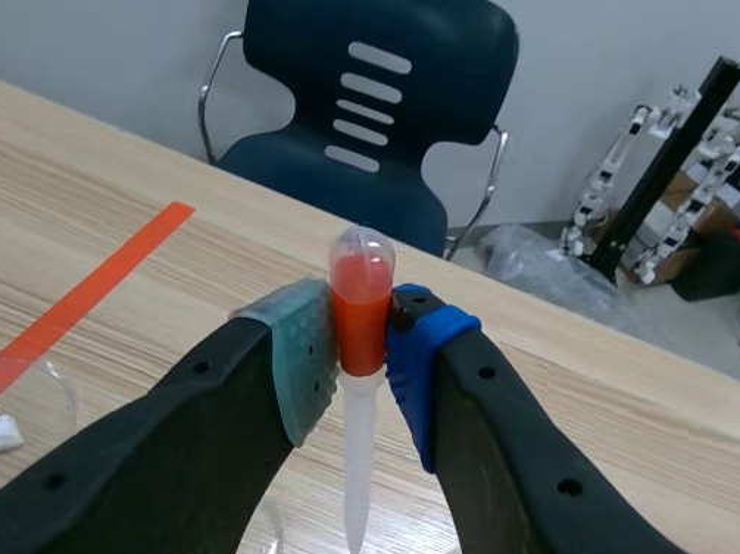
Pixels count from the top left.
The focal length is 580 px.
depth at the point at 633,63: 5 feet
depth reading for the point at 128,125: 4 feet
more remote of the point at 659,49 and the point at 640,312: the point at 640,312
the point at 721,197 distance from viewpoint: 6 feet
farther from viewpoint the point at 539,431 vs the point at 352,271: the point at 352,271
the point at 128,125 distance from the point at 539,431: 4 feet
